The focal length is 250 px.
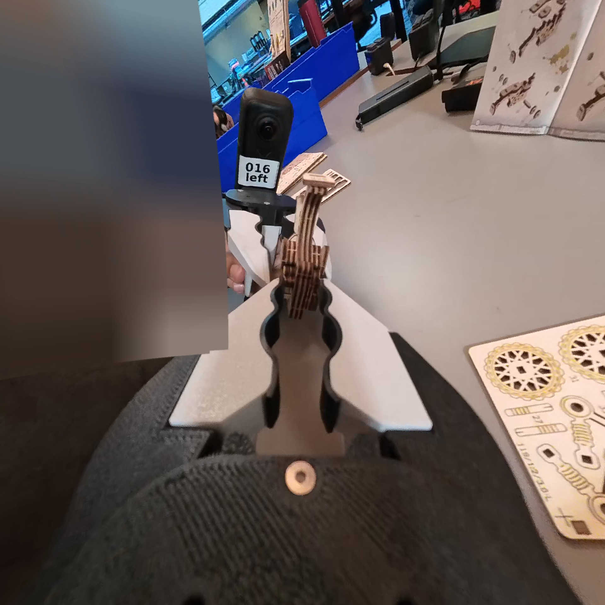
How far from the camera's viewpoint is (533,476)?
11.9 cm

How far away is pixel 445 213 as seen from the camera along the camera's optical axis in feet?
0.820

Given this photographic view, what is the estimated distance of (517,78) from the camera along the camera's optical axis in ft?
0.823

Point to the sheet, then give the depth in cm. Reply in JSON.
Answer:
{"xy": [539, 426], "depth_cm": 12.8}

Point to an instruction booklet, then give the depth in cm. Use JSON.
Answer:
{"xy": [539, 65], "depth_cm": 23.2}

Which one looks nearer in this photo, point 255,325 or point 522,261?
point 255,325

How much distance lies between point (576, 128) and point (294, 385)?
331mm

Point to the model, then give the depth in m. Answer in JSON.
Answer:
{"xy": [303, 287], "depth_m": 0.149}

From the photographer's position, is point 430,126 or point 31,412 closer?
point 31,412

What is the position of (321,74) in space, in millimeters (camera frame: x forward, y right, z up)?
(731, 54, 657)

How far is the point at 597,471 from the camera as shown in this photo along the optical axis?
0.363ft

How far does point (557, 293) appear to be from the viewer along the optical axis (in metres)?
0.161

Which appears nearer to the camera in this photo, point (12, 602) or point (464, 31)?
point (12, 602)

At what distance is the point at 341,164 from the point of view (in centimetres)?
44.0

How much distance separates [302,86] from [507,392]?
690 millimetres

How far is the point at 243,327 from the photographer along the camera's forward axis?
0.312 ft

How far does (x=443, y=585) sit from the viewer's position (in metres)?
0.038

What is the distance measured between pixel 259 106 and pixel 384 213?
0.559 ft

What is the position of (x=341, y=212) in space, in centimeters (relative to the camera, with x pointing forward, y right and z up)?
(34.9, 5.4, 12.4)

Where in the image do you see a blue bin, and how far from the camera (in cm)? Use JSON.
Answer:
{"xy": [308, 113], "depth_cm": 53.1}

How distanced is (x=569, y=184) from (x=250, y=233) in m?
0.253
